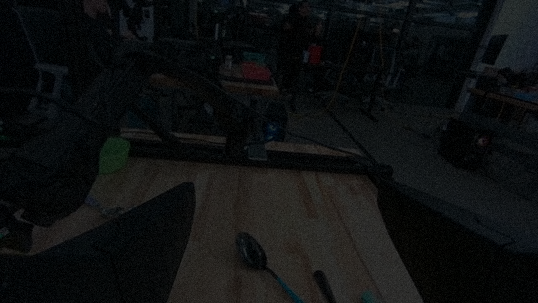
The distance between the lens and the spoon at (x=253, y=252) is 1.4 feet.
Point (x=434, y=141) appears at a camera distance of 12.6 feet.
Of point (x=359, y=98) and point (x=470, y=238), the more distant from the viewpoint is point (x=359, y=98).
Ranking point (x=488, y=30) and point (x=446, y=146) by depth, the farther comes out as point (x=488, y=30).
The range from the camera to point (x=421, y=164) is 10.0 feet.
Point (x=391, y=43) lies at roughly 15.0 feet from the camera.
